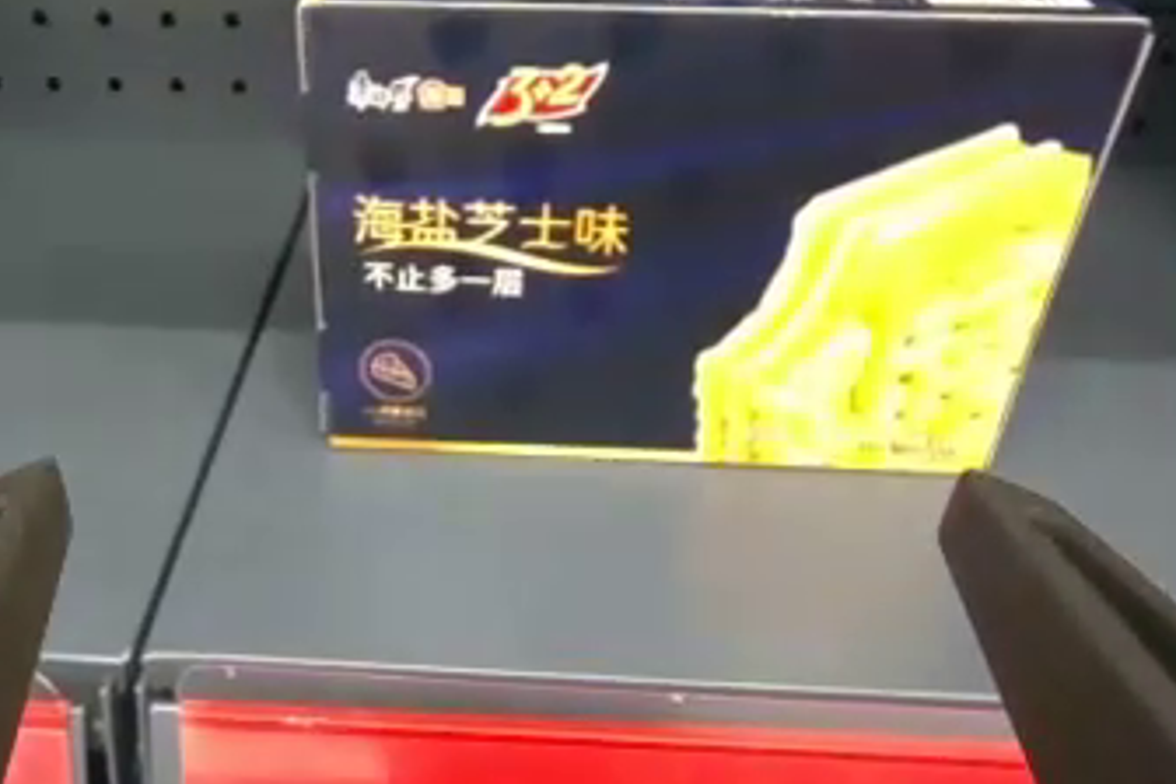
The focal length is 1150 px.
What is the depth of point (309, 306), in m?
0.355
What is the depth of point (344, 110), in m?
0.243
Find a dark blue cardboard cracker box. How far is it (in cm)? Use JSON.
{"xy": [705, 190], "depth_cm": 25.3}
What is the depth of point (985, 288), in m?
0.261
